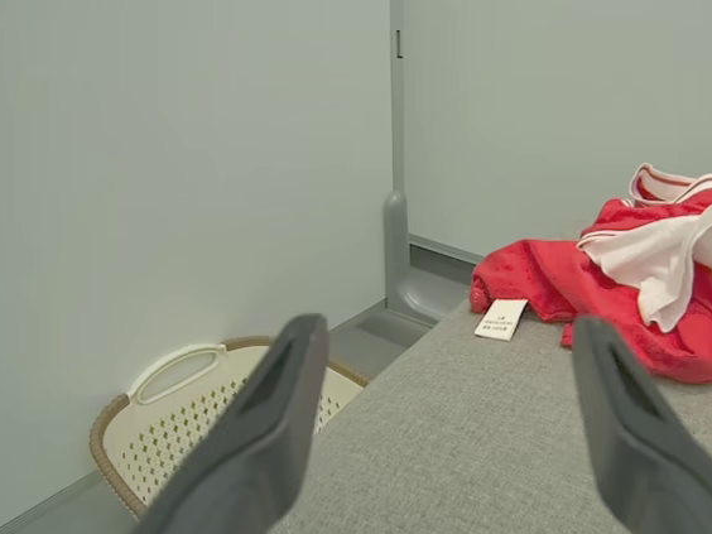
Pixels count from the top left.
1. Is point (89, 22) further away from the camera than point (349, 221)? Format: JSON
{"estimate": false}
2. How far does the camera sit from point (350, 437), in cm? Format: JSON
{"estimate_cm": 32}
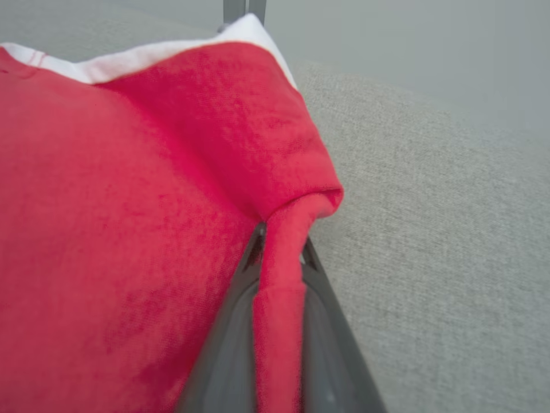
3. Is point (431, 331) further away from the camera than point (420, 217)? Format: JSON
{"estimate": false}
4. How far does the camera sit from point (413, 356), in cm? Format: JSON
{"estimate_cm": 11}
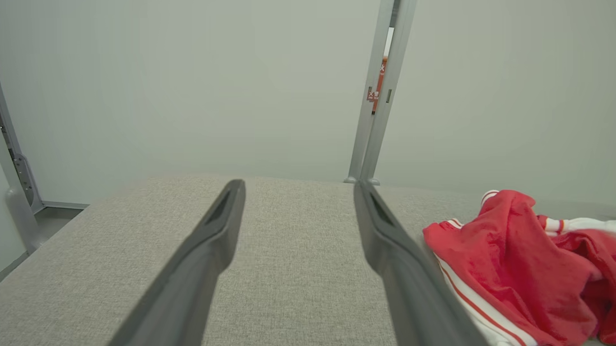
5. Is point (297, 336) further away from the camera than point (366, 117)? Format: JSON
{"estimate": false}
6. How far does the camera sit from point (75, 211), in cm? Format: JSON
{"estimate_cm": 81}
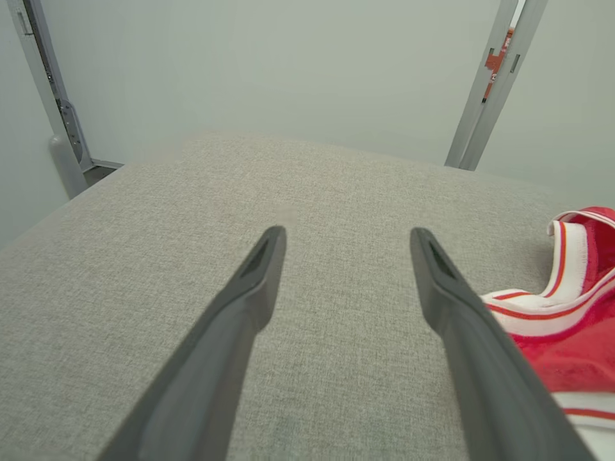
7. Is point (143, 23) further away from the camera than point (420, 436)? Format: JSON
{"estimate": true}
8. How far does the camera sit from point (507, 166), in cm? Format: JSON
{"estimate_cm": 68}
